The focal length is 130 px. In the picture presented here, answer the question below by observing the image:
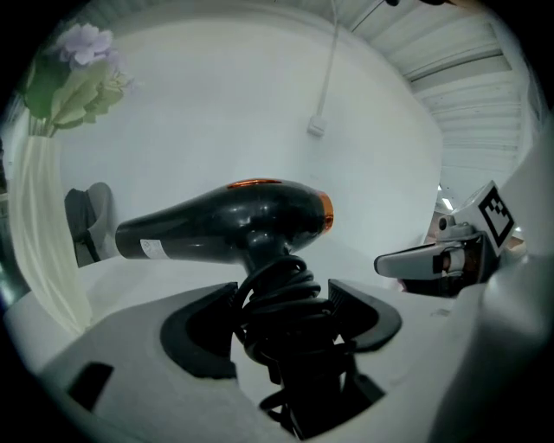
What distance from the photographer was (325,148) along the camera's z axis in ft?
2.116

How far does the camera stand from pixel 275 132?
0.576m

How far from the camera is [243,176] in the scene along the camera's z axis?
1.971ft

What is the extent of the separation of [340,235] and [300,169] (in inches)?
19.67

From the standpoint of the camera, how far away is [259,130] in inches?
21.92

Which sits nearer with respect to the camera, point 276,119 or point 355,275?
point 276,119

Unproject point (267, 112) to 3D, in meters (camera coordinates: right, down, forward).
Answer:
(-0.056, -0.538, 0.539)

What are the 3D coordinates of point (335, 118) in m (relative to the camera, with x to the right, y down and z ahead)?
(0.325, -0.587, 0.610)

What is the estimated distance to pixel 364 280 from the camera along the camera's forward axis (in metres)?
1.018

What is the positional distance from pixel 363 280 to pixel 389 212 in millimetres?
647

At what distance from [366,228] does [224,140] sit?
3.444ft

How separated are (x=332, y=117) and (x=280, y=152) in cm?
39.7

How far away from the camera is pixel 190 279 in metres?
0.650

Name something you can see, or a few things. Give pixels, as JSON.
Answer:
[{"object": "coiled cord", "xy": [281, 298]}]

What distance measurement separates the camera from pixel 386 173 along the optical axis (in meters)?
0.779

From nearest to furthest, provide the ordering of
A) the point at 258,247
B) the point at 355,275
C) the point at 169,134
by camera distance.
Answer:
the point at 258,247 → the point at 169,134 → the point at 355,275

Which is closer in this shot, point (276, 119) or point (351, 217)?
point (276, 119)

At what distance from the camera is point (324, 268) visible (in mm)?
854
